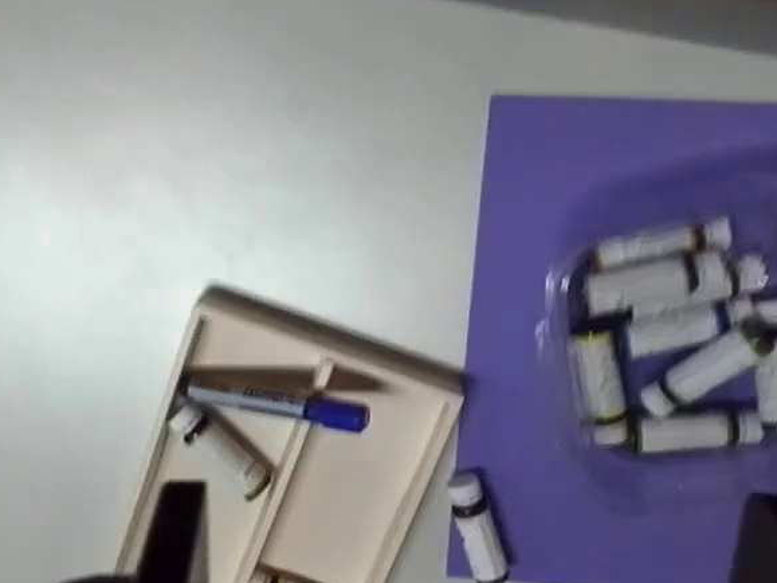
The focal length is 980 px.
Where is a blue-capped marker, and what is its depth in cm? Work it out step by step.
Position in the image: (337, 415)
Edge pixels: (186, 385), (368, 420)
Span in the image = sqrt((368 - 186)**2 + (420 - 385)**2) = 185 px
Actual span ~ 12.2 cm
Distance = focal length * actual span / span in the image = 980 * 12.2 / 185 = 64.6 cm
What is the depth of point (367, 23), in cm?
56.9
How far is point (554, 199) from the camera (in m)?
0.592
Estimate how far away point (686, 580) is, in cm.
67.2
